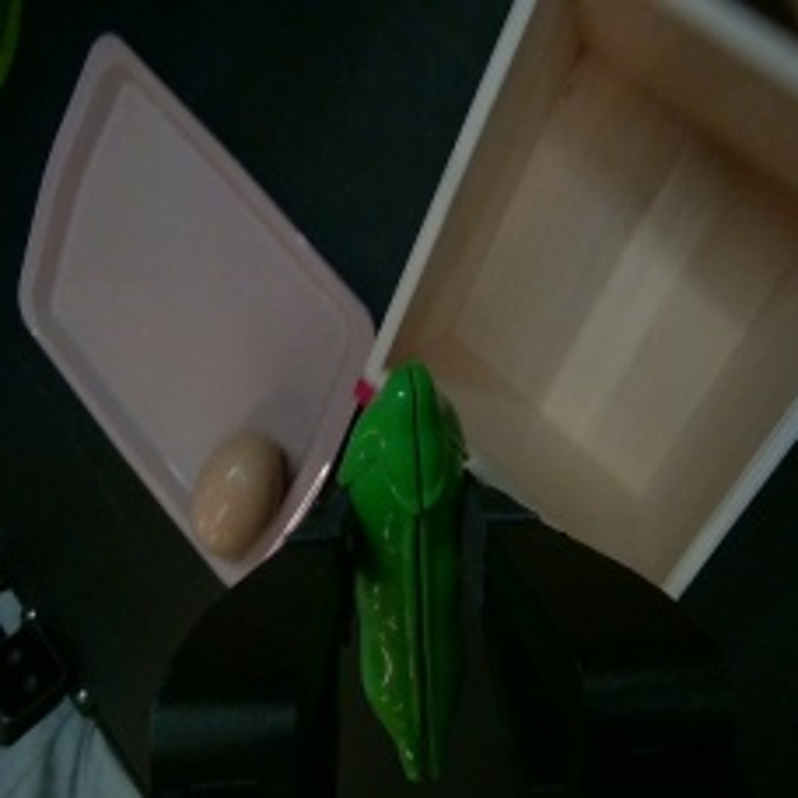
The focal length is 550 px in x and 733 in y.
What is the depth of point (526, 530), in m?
0.110
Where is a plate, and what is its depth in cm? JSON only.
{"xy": [159, 246], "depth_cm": 32.8}
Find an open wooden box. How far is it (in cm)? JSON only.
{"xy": [649, 267], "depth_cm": 23.0}
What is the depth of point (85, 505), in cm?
37.8
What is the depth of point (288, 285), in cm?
29.7
